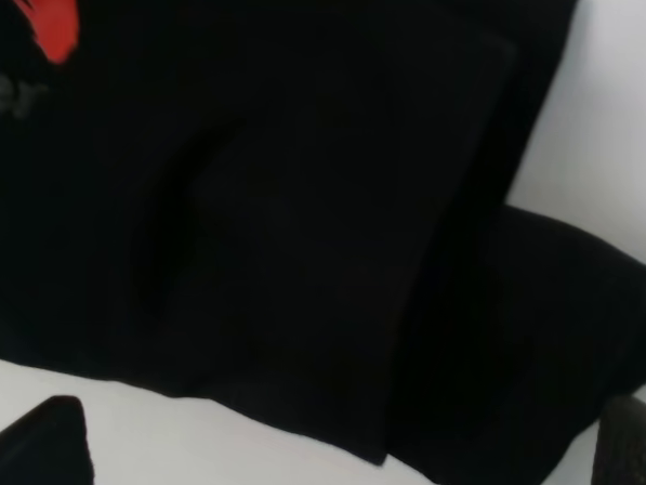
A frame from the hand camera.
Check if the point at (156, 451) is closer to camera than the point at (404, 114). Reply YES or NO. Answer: NO.
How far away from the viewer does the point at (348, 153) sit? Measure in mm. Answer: ~184mm.
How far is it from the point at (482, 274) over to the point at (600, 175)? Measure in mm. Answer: ~49mm.
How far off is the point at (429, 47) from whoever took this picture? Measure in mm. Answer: ~184mm.
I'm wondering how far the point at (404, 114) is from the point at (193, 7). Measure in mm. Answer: ~67mm.
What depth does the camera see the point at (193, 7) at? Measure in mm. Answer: ~187mm.
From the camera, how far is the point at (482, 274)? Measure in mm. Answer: ~188mm.
